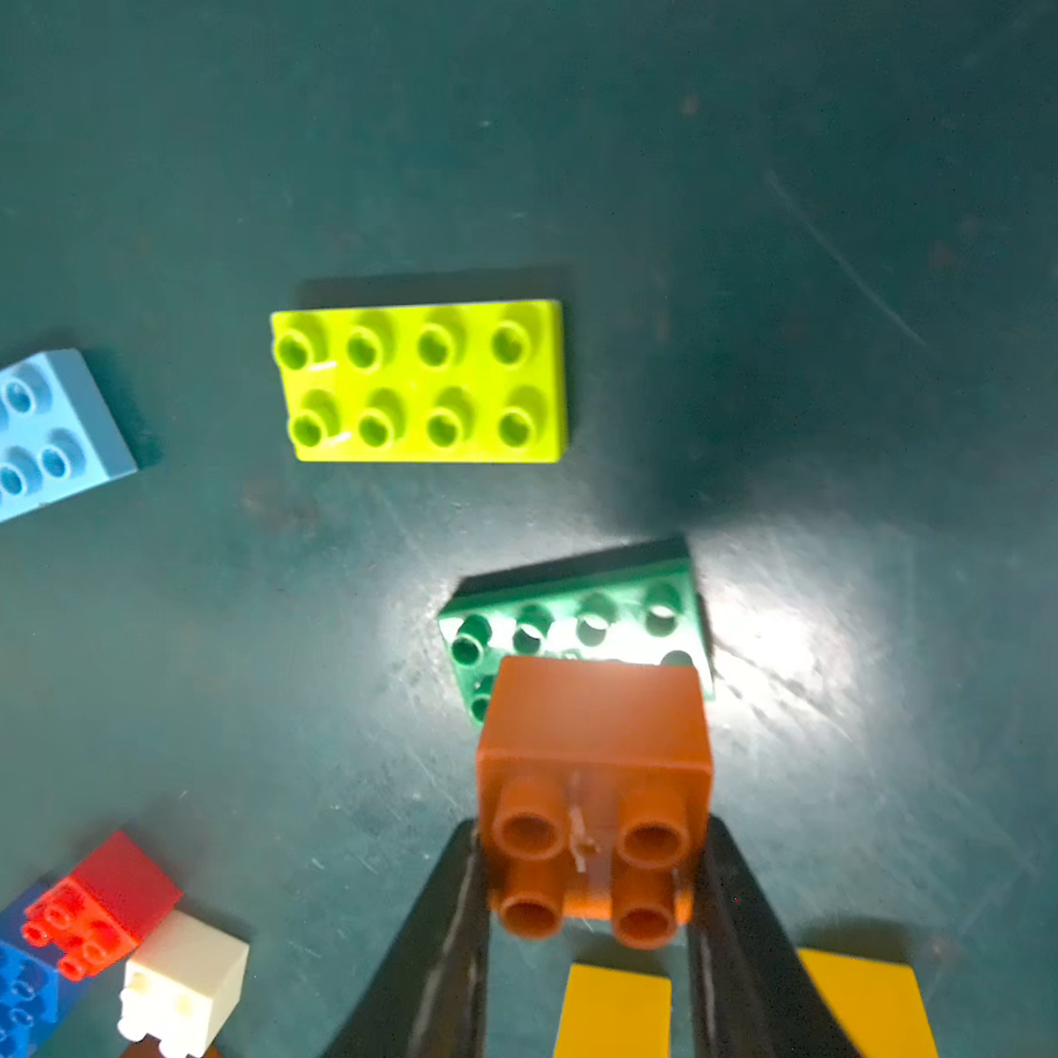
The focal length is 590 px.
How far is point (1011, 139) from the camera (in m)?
0.107
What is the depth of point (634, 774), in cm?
7.6
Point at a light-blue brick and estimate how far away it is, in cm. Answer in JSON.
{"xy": [3, 441], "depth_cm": 15.8}
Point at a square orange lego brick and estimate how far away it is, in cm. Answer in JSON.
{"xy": [595, 787], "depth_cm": 7.7}
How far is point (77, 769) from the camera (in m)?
0.209
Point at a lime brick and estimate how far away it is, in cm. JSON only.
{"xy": [419, 381], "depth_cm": 13.0}
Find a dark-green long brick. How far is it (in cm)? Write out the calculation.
Pixel: (575, 614)
Endpoints: (452, 663), (704, 616)
Span in the image = √((704 − 452)² + (663 − 616)²) = 256 px
Actual span ≈ 6.3 cm
Depth = focal length × actual span ÷ span in the image = 590 × 6.3 ÷ 256 = 14.5 cm
